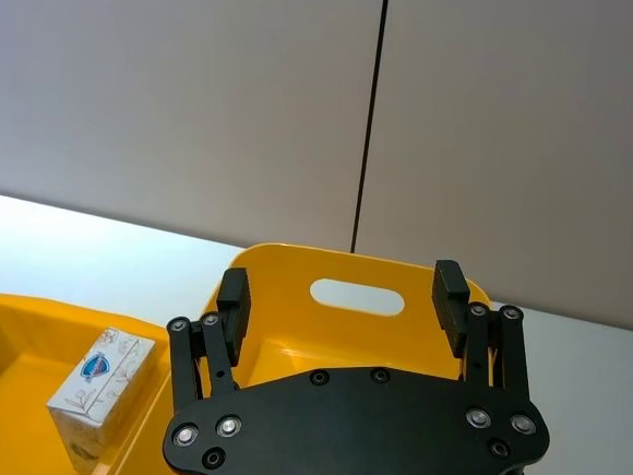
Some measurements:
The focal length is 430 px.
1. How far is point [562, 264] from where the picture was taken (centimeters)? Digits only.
40.7
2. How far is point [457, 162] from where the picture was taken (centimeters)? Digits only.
37.6
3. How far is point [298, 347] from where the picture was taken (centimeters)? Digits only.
40.0
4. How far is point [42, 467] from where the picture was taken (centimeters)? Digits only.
30.8
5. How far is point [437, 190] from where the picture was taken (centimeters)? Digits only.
40.0
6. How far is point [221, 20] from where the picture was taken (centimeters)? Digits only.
36.2
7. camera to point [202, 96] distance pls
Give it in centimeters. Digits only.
41.2
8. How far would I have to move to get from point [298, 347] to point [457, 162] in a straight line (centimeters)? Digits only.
22.2
